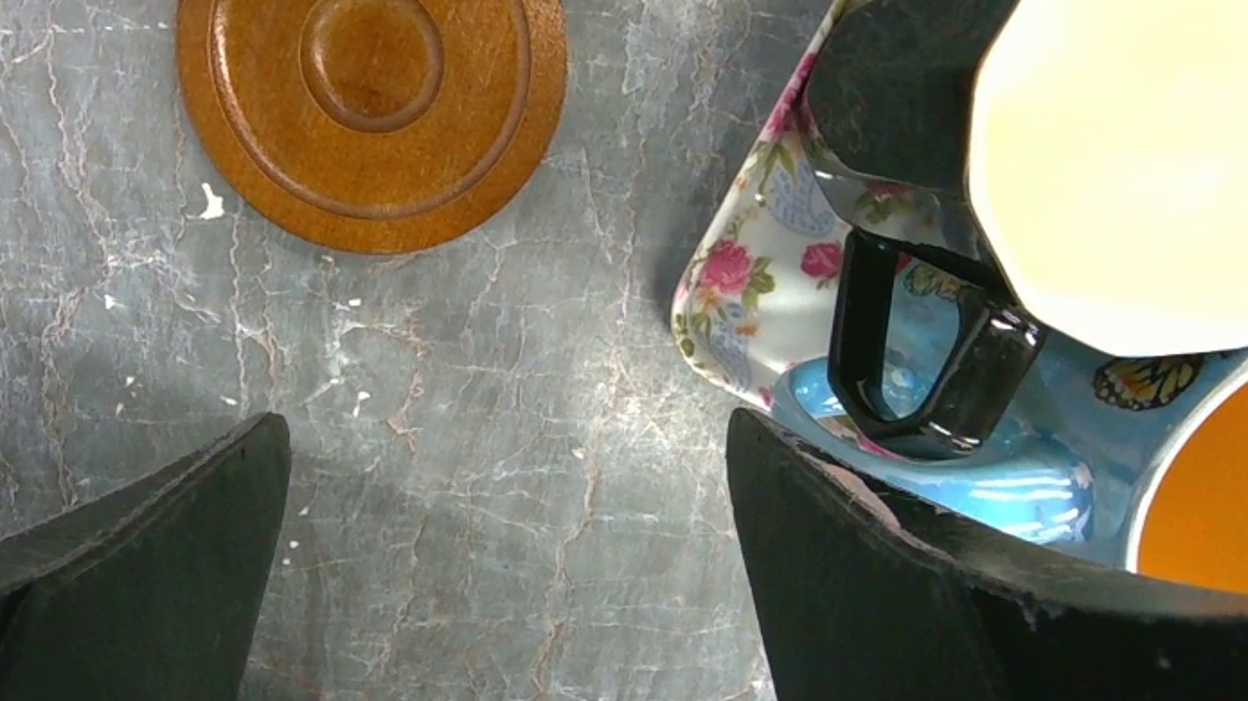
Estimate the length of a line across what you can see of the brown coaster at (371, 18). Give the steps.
Real size ≈ 10.7 cm
Edges: (180, 75), (565, 75)
Apparent size = 565 - 180 = 385 px
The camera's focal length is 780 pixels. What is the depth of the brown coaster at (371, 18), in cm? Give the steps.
Depth = focal length × real size / apparent size = 780 × 10.7 / 385 = 21.7 cm
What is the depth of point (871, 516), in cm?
9.2
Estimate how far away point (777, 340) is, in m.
0.252
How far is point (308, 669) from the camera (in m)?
0.283
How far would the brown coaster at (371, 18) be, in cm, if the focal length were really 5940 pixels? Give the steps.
Depth = focal length × real size / apparent size = 5940 × 10.7 / 385 = 165.1 cm
